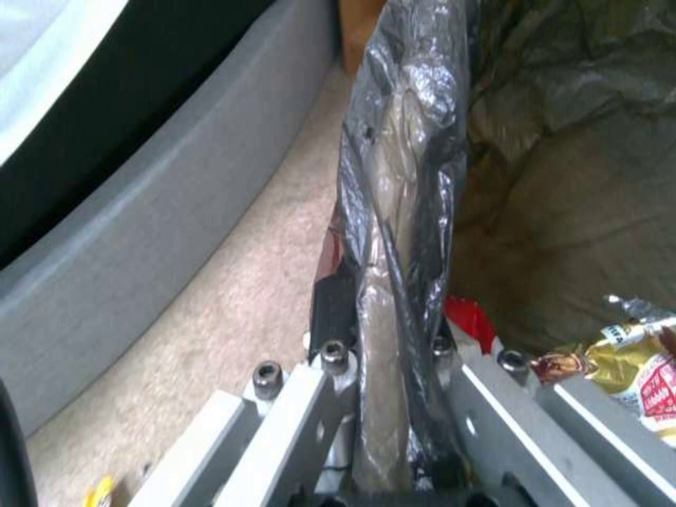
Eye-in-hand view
The camera sees point 311,115 at a depth of 73.6 cm.
The scene depth at point 139,174 is 48.3 cm.
Point 248,113 appears at a camera distance of 58.0 cm.
Point 138,344 sits 58.5 cm from the camera.
The scene depth at point 170,261 is 57.1 cm.
